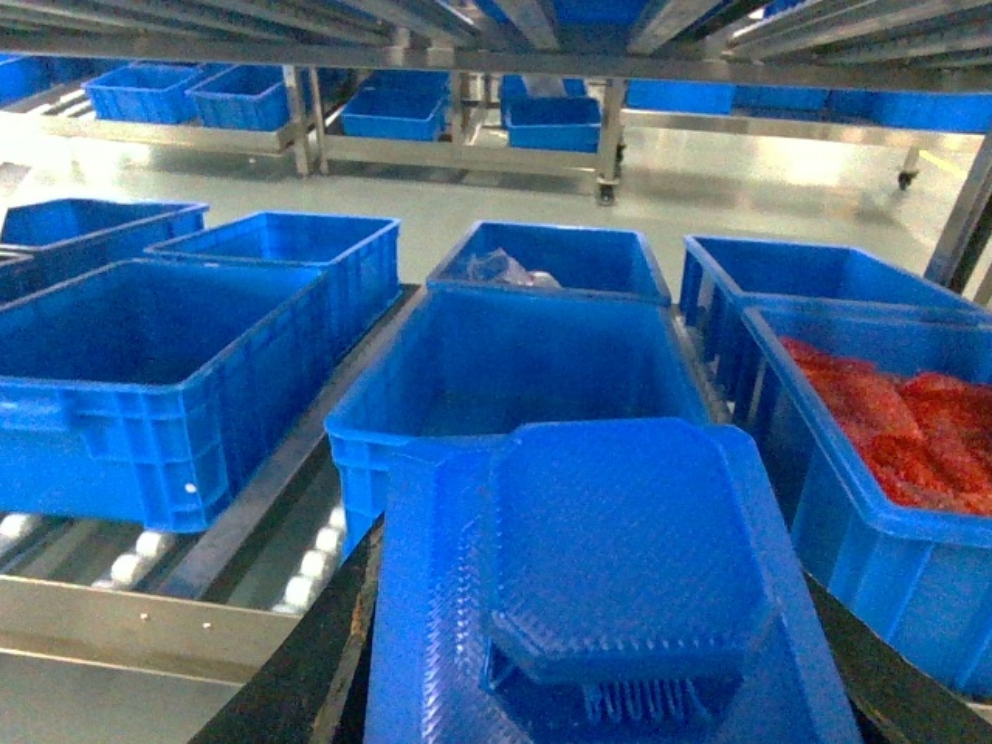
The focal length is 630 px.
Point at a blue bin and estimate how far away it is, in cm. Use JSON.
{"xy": [555, 600], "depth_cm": 6.0}
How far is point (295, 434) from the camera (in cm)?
75.0
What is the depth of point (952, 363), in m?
0.83
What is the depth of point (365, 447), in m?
0.48
